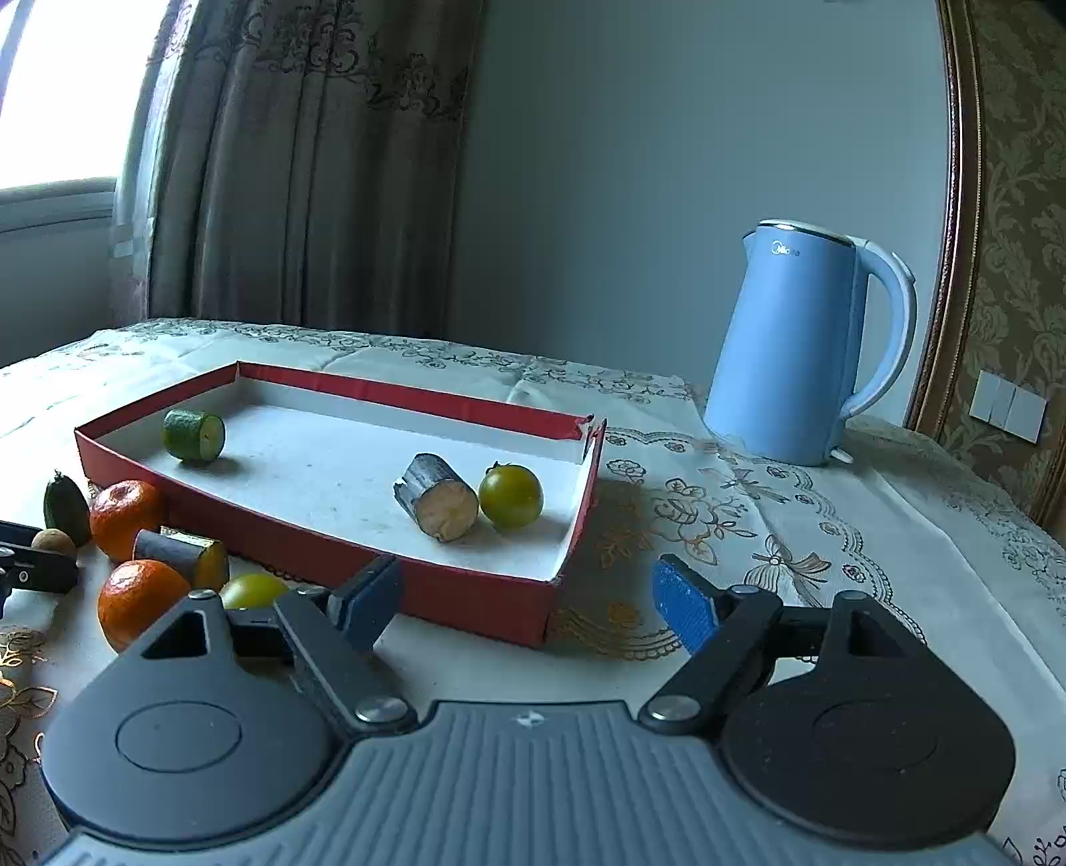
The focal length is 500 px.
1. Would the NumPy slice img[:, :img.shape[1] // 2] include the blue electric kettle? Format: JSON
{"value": "no"}
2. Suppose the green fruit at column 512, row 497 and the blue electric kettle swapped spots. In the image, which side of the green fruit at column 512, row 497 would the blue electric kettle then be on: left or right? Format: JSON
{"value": "left"}
